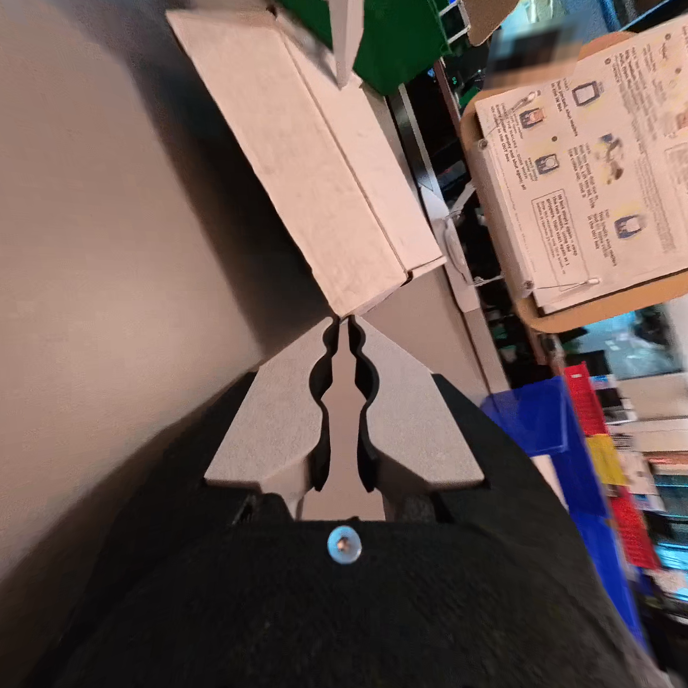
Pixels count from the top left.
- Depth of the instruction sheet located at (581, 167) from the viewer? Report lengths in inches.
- 14.6 inches from the camera.
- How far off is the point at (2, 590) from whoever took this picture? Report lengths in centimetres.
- The camera is 7.3 centimetres from the point at (2, 590).
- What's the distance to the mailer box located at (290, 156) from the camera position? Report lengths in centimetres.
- It's about 13.8 centimetres away.
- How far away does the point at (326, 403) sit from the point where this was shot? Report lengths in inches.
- Its depth is about 7.1 inches.
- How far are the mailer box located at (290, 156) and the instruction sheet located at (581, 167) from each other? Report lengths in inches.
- That's roughly 16.7 inches.
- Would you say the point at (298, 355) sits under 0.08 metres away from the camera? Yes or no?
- No
